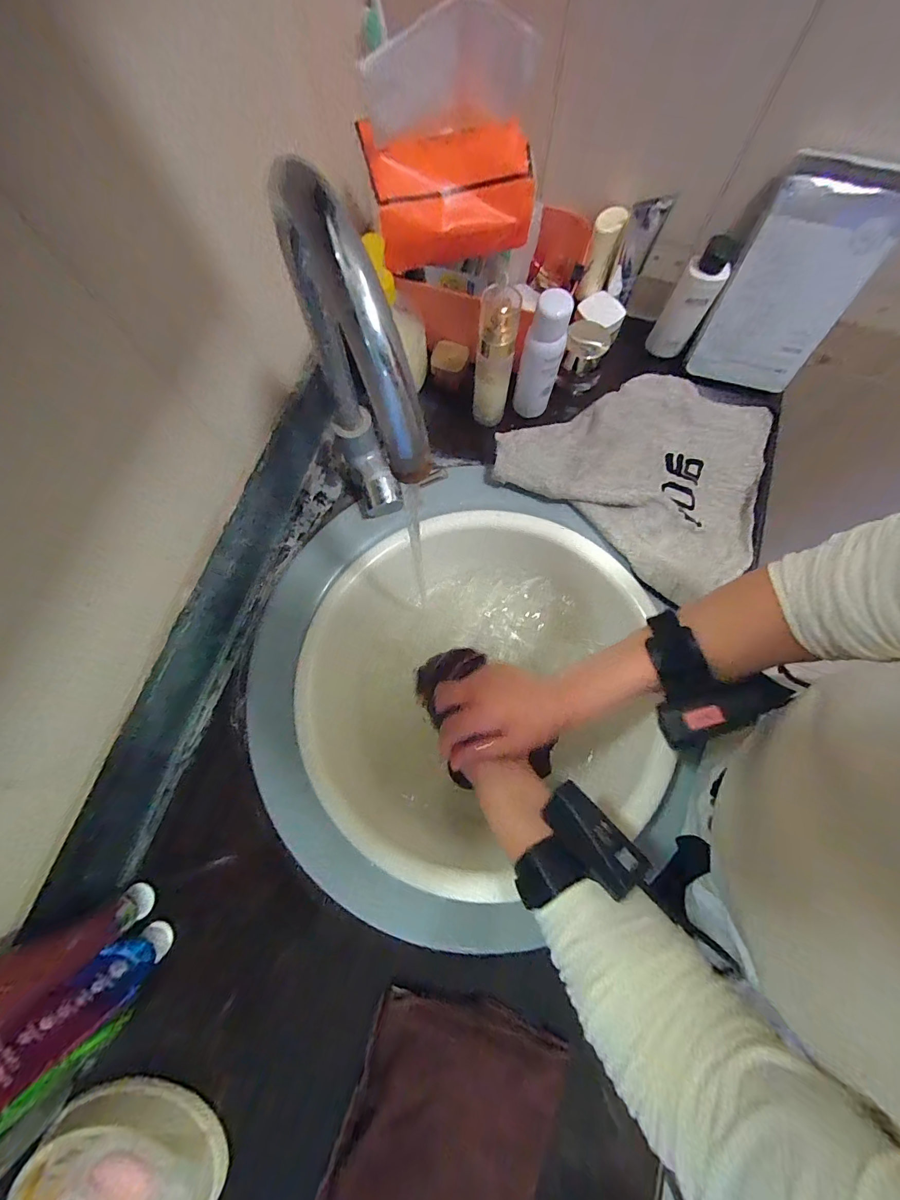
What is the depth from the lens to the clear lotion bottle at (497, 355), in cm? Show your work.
Edge pixels: (504, 282), (489, 427)
Physical span across the line of sight: about 16.7 cm
Span in the image = sqrt((504 - 489)^2 + (427 - 282)^2) = 146 px
Focal length: about 410 px
Distance from the camera = focal length * physical span / span in the image = 410 * 16.7 / 146 = 46.9 cm
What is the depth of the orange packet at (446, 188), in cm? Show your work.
Edge pixels: (370, 186), (536, 186)
Physical span across the line of sight: about 16.0 cm
Span in the image = 536 - 370 = 166 px
Distance from the camera = focal length * physical span / span in the image = 410 * 16.0 / 166 = 39.5 cm
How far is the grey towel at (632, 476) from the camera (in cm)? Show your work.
Edge pixels: (491, 472), (763, 472)
Physical span across the line of sight: about 32.4 cm
Span in the image = 763 - 491 = 272 px
Distance from the camera = focal length * physical span / span in the image = 410 * 32.4 / 272 = 48.8 cm
